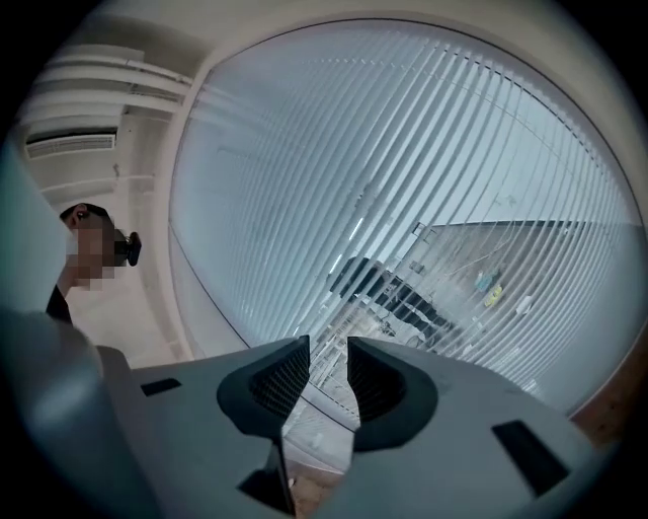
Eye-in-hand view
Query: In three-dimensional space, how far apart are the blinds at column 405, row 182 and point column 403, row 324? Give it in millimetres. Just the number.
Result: 239
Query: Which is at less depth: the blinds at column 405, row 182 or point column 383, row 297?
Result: blinds at column 405, row 182
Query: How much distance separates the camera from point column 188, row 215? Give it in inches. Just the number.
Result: 20.8
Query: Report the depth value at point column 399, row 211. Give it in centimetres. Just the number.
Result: 20.9
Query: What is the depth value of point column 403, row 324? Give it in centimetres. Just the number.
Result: 25.0
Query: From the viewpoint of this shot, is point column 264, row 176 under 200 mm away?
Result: No.
